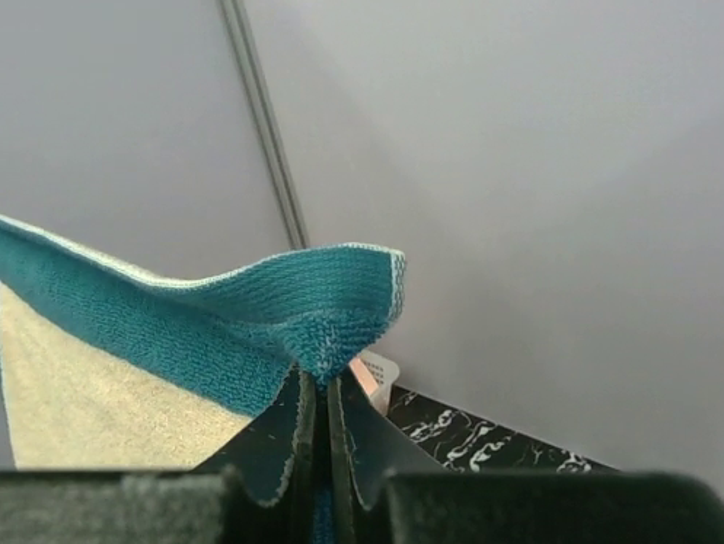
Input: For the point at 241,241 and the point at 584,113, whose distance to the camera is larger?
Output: The point at 241,241
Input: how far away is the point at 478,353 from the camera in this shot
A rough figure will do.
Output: Roughly 96 cm
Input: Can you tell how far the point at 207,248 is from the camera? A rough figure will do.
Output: Roughly 98 cm
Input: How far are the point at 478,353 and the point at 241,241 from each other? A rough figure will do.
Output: Roughly 46 cm
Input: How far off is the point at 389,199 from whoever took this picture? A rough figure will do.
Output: Roughly 91 cm
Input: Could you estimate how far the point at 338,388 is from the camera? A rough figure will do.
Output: Roughly 12 cm
